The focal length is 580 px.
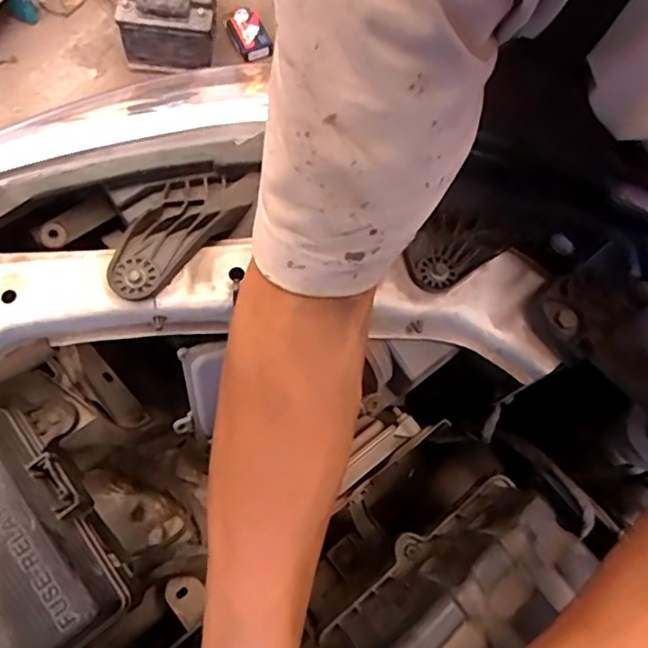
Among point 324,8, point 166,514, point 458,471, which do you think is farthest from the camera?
point 458,471

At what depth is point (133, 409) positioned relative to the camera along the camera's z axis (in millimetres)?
552

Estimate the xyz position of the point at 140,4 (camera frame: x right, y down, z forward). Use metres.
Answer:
(-0.478, -0.831, 1.486)

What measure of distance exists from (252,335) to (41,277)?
169 millimetres

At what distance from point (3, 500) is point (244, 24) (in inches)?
66.38

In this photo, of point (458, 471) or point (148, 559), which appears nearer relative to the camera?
point (148, 559)

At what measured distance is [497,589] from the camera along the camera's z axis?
0.378 m

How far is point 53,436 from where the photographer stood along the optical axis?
1.372 feet

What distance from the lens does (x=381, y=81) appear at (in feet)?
0.675

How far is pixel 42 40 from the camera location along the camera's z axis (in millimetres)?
1694

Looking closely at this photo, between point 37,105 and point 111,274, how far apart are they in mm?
1581

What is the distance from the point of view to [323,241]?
24.7 cm

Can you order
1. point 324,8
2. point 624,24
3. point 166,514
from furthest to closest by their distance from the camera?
point 166,514, point 624,24, point 324,8

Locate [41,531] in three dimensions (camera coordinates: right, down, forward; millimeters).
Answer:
(-163, 120, 330)

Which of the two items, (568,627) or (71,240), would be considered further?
(71,240)

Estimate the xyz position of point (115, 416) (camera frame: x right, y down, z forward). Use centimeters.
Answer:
(-19.7, 8.7, 54.0)

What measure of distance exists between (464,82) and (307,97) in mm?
57

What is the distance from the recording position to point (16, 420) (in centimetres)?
40.4

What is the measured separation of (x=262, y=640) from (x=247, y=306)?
0.169 metres

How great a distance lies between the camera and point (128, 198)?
39.0cm

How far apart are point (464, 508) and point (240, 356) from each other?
0.294 metres

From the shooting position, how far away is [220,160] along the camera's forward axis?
39.6 cm

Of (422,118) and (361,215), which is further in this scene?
(361,215)
